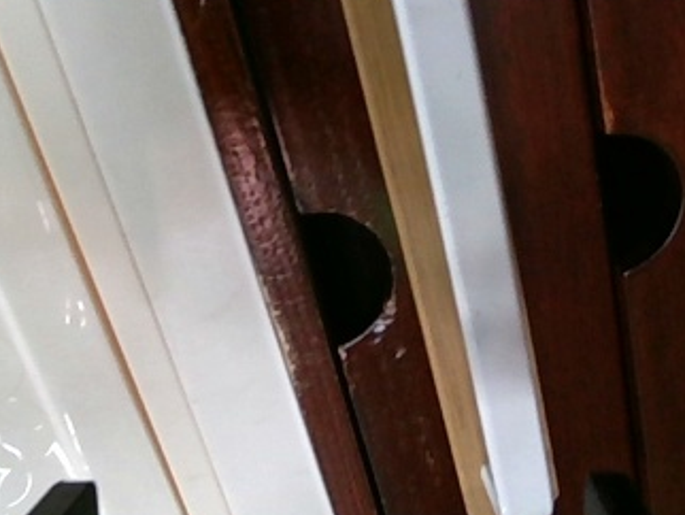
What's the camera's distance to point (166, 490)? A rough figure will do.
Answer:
~25 cm
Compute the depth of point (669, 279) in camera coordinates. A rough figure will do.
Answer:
~23 cm
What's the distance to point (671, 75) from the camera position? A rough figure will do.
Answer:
~20 cm
